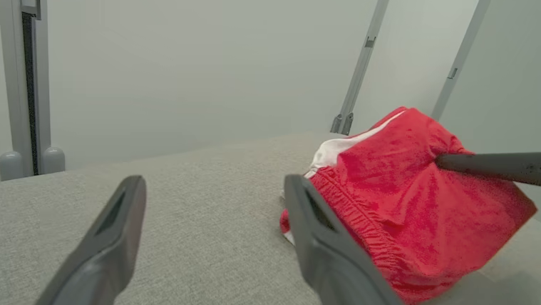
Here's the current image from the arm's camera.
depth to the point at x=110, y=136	27.3 in.
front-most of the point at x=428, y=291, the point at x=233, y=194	The point at x=428, y=291.
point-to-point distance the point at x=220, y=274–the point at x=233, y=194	4.7 in.
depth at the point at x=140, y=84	27.3 in.
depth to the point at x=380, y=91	51.7 in.
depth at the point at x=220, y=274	9.5 in.
